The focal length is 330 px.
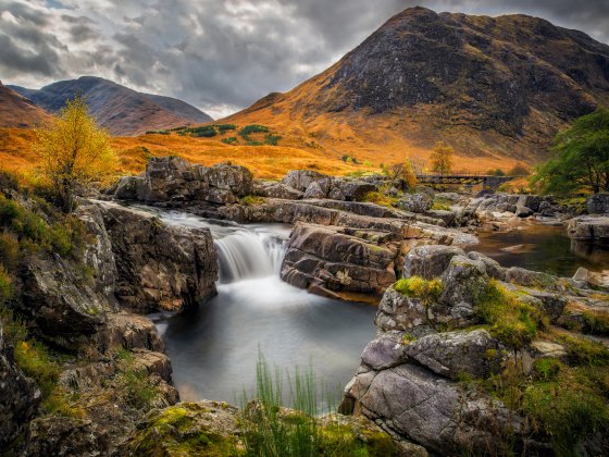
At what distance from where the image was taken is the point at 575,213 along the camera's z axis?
4206 cm

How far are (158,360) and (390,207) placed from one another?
2612 cm

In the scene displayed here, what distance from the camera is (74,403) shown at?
539 cm

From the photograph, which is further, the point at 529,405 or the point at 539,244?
the point at 539,244

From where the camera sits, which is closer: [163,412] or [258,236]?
[163,412]

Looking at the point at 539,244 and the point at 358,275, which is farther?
the point at 539,244

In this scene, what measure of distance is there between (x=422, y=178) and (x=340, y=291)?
52.3 meters

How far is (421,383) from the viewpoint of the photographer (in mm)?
7301

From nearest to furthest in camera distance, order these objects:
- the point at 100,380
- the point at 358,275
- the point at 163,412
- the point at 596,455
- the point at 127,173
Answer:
the point at 163,412, the point at 596,455, the point at 100,380, the point at 358,275, the point at 127,173

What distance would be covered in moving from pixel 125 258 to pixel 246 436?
13059 millimetres

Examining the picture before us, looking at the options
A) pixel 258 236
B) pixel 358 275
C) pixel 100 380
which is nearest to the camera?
pixel 100 380

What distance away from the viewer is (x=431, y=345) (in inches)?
301

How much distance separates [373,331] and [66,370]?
11.6 metres

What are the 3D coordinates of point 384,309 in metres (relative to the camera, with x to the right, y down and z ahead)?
(2.18, 2.22, 9.23)

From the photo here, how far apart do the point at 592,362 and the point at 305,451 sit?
7264 millimetres

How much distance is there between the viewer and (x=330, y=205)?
29916mm

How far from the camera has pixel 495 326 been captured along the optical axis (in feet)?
24.8

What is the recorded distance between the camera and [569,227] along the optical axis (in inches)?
1331

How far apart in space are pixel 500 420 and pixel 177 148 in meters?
72.9

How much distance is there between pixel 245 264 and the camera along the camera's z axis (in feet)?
69.4

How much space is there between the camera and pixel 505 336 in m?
7.36

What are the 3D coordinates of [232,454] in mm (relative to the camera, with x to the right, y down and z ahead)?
(-748, 2324, 3414)

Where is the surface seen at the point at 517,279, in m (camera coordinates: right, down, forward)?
(7.51, 1.79, 12.12)
